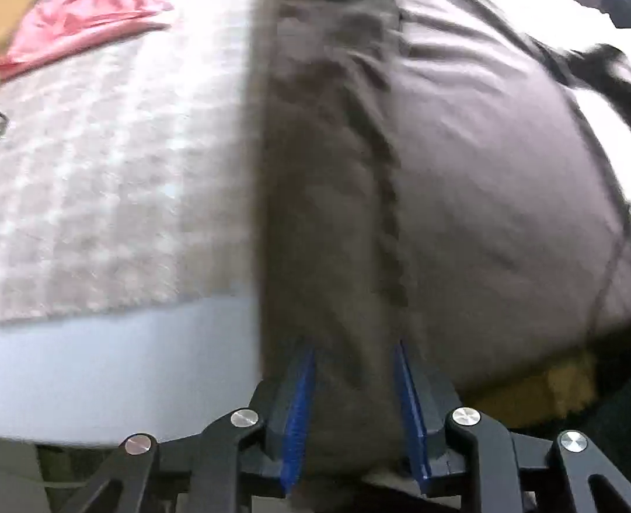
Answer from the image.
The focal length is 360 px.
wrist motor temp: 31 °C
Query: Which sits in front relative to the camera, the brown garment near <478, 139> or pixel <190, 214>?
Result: pixel <190, 214>
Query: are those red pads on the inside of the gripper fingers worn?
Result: The pads on the inside of the fingers are blue, not red, and I can't tell how worn they are.
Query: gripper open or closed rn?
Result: It's open.
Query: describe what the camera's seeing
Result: A blurry close view of a two-fingered gripper over brownish-grey fabric, next to a checked cloth on a pale surface with something pink at the top left.
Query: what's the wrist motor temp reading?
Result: The wrist motor is at 31 °C.
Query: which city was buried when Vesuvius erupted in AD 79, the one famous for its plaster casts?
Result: That was Pompeii.
